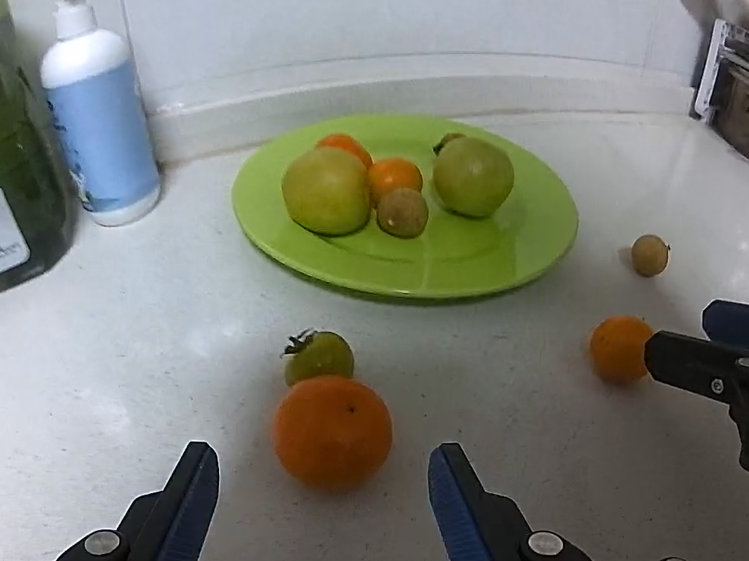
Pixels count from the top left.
1. Which direction, left or right, should a viewer glance to move from the green fruit seen at column 472, row 172 over to the orange seen at column 330, row 426 in this picture?
left
2. From the camera's viewpoint, should the green fruit seen at column 472, row 172 be moved right or left to close the sideways gap to the orange seen at column 330, row 426?
left
3. Suppose the orange seen at column 330, row 426 and the green fruit seen at column 472, row 172 were aligned directly in front of the lens, one behind the other. Which would hide the other, the orange seen at column 330, row 426 or the green fruit seen at column 472, row 172?
the orange
4. If this image loads line by line from the bottom up, which of the orange seen at column 330, row 426 or the green fruit seen at column 472, row 172 appears on screen first?
the orange
